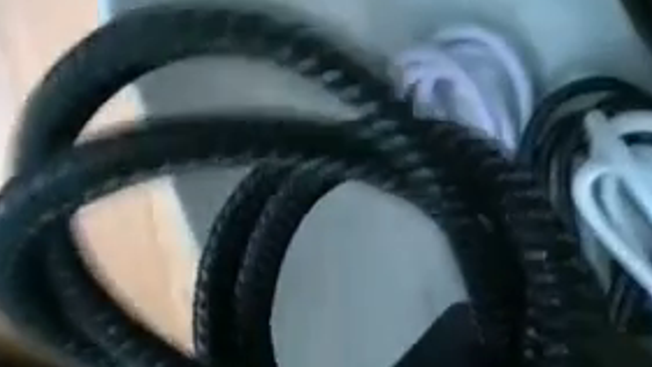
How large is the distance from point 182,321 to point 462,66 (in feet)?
0.538

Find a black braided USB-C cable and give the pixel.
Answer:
(270,205)

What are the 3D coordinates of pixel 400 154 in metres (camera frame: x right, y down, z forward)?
(0.009, -0.003, 0.085)

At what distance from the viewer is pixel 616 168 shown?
0.167 meters

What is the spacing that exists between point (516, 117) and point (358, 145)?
4.40 inches

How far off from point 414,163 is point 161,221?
203 millimetres

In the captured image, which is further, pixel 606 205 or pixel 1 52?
pixel 1 52

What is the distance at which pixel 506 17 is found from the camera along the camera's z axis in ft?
0.605

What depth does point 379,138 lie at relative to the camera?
3.38 inches

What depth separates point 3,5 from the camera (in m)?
0.258

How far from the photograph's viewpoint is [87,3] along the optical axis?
246mm

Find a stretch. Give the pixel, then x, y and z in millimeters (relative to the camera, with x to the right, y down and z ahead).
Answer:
(537, 333), at (24, 17, 84)

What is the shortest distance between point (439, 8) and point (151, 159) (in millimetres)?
120

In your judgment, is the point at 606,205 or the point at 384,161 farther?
the point at 606,205

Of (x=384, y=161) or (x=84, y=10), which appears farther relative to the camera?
(x=84, y=10)

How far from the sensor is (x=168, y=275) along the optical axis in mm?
290

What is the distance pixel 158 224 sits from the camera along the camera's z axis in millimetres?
278

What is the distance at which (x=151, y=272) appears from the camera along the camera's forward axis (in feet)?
0.961

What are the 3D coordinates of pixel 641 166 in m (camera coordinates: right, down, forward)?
(0.073, -0.004, 0.167)
